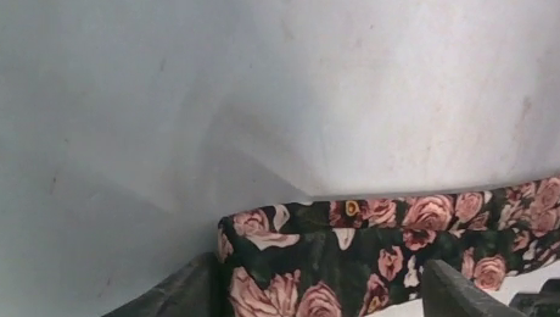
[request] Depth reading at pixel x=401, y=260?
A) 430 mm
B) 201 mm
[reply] B
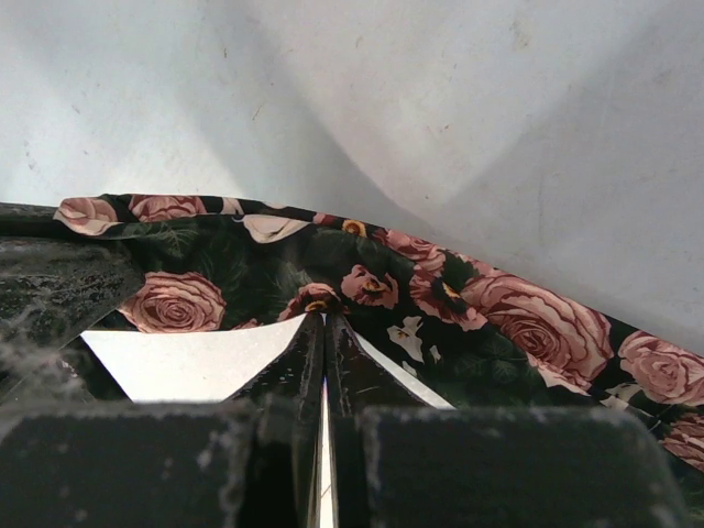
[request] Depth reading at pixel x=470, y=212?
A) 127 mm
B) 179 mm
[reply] A
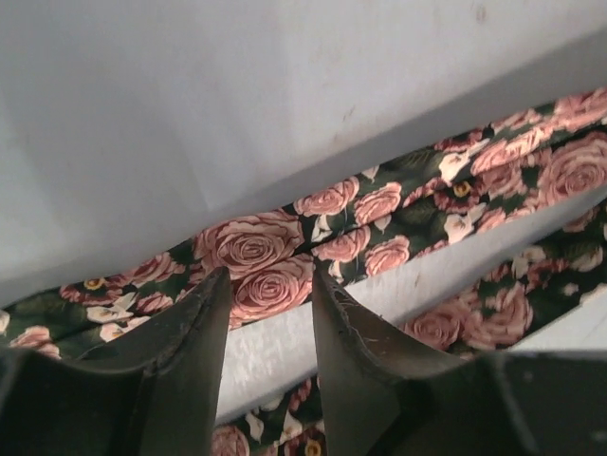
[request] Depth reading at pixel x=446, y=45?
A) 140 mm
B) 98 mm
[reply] A
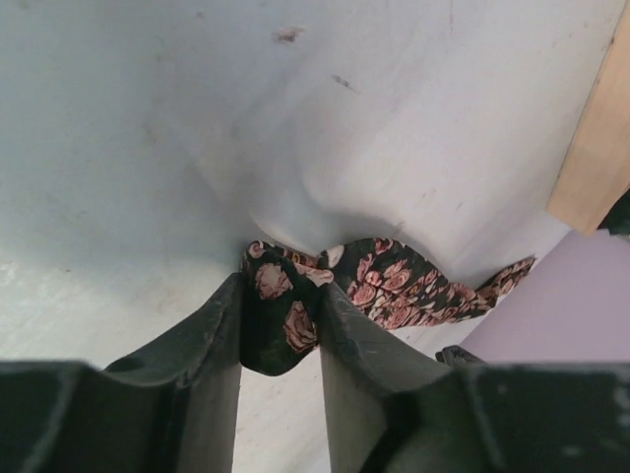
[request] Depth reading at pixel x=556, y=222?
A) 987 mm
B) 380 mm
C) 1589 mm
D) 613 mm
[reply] D
